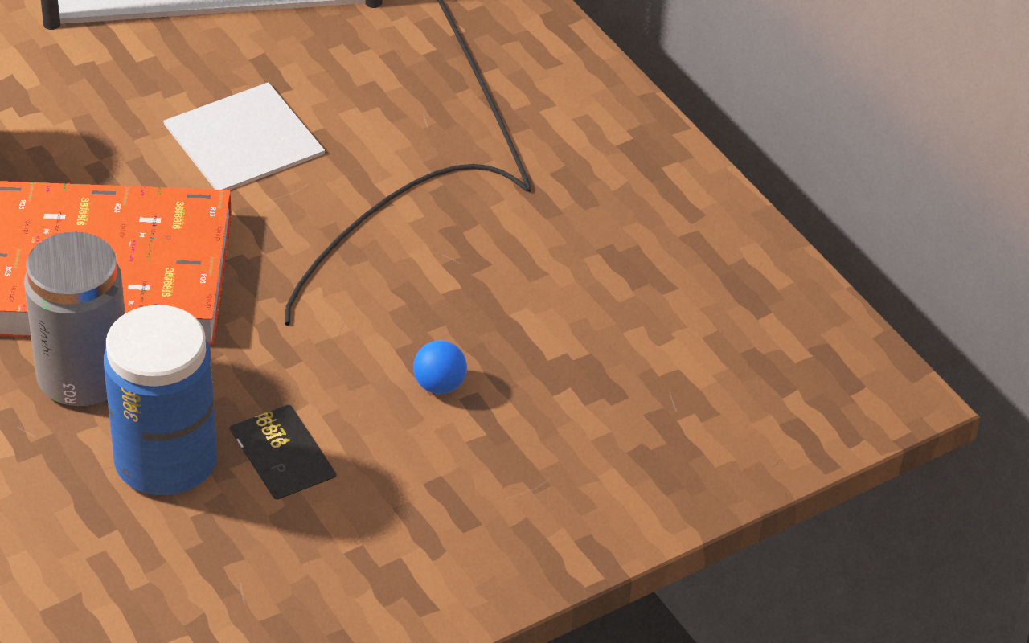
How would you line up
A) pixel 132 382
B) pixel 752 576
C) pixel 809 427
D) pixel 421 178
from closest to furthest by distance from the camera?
pixel 132 382 < pixel 809 427 < pixel 421 178 < pixel 752 576

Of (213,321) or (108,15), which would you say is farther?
(108,15)

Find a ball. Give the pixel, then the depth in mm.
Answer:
(440, 367), 2283 mm

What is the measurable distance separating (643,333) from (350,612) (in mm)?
375

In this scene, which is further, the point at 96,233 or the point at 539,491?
the point at 96,233

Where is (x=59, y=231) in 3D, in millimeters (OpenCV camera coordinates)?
(-376, -75, 2389)

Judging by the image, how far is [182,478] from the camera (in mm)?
2214

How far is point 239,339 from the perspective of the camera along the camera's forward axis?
92.49 inches

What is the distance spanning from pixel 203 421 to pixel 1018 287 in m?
0.68

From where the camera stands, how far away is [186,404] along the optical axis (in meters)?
2.16

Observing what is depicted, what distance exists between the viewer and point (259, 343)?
2347mm

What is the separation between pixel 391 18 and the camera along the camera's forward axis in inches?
103.94

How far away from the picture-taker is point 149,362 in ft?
7.01

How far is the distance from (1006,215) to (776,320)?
0.21m

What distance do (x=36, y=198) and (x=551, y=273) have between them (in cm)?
43.5

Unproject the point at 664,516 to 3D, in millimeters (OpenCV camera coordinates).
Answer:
(116, 150, 2230)

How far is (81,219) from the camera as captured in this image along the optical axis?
2400 millimetres

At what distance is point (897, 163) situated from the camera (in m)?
2.46
